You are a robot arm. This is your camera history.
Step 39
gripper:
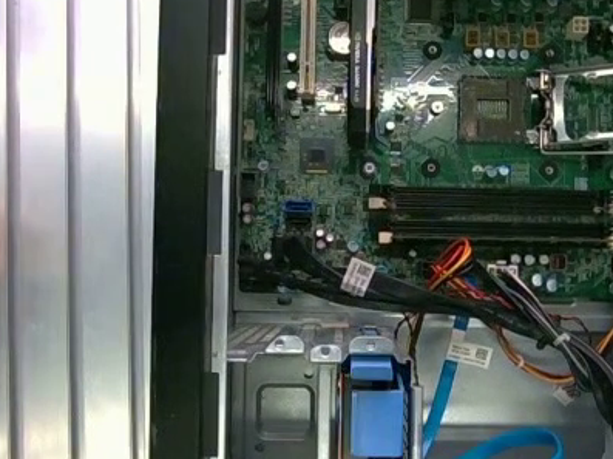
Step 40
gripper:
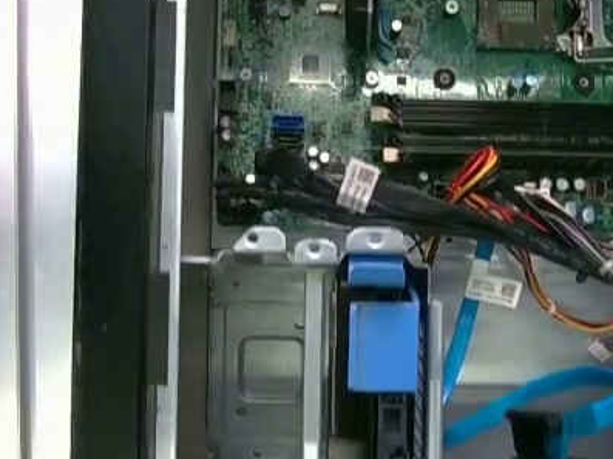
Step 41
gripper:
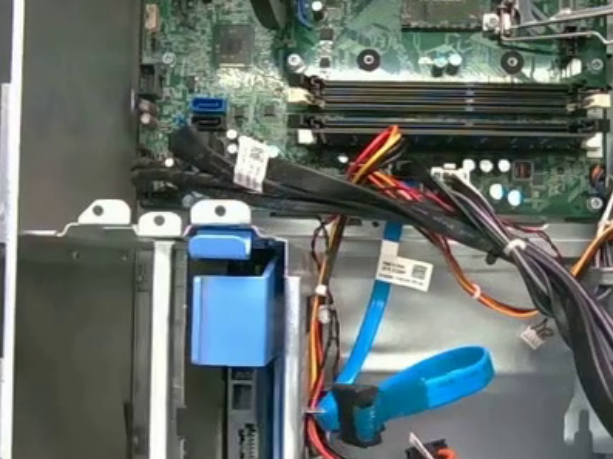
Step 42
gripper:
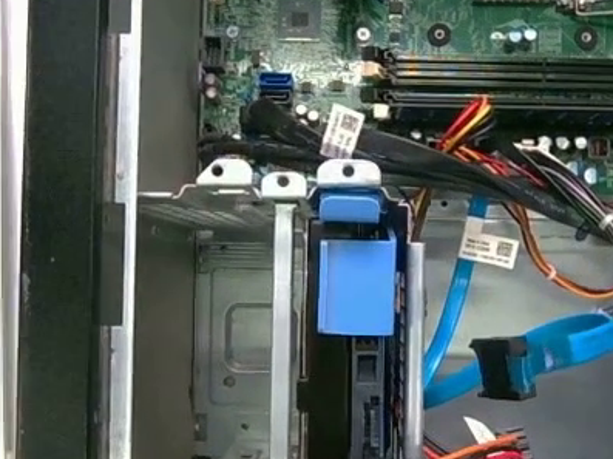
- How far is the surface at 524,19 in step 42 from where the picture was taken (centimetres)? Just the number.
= 30.8
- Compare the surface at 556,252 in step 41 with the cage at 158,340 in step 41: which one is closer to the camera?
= cage at 158,340 in step 41
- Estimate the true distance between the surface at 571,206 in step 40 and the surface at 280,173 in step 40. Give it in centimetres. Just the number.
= 15.2
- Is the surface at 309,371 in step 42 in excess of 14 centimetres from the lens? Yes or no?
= yes
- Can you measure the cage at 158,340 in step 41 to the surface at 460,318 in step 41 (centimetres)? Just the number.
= 19.1
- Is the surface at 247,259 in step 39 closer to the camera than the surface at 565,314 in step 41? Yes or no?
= no
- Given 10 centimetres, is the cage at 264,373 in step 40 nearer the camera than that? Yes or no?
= no
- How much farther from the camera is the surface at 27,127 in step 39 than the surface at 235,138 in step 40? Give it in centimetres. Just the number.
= 9.0
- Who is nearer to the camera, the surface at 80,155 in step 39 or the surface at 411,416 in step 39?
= surface at 411,416 in step 39
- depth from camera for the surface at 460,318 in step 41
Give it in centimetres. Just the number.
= 32.4
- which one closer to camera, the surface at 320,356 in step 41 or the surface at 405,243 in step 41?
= surface at 320,356 in step 41
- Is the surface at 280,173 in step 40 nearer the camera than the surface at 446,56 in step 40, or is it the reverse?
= surface at 280,173 in step 40
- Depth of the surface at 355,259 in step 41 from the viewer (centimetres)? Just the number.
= 32.8
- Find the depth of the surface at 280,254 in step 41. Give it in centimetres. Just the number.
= 19.4
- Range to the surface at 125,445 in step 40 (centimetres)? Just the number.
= 16.4
